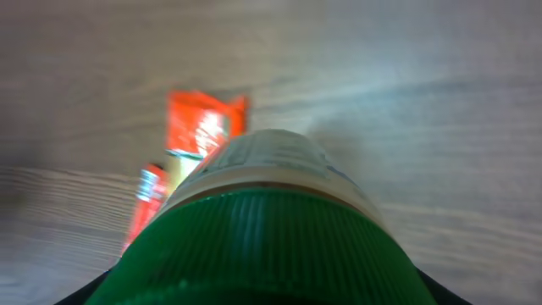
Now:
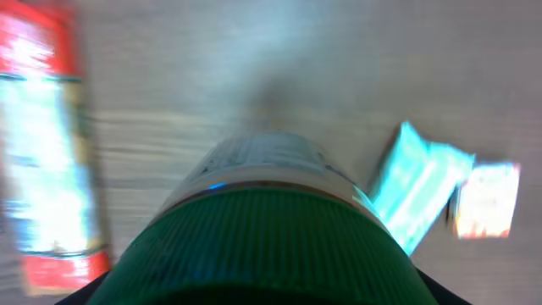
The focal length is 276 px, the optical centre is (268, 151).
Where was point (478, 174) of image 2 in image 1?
out of view
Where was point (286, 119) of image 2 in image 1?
[441, 214]
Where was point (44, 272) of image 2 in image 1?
out of view
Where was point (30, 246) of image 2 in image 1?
out of view
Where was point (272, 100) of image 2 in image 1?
[425, 192]
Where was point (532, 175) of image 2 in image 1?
out of view
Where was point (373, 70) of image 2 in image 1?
out of view
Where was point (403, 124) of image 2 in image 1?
out of view
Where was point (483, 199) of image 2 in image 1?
out of view
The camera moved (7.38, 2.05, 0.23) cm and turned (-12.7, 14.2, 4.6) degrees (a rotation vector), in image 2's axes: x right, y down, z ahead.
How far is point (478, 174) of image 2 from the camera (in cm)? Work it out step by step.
In image 1: out of view, so can't triangulate
Depth by eye ≈ 27.2 cm
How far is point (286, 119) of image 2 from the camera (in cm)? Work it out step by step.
In image 1: (441, 214)
Lens distortion: small
Without the rotation = (441, 214) rotated by (12.7, -14.2, -4.6) degrees = (356, 138)
Shift in x = 356 - 286 = 70 px
Pixels from centre = 356 - 268 = 88 px
Depth = (focal length · move right - pixels from centre · move ahead) / shift = (276 · 7.38 - 88 · 0.23) / 70 = (2036.88 - 20.24) / 70 = 2016.64 / 70 = 28.8 cm
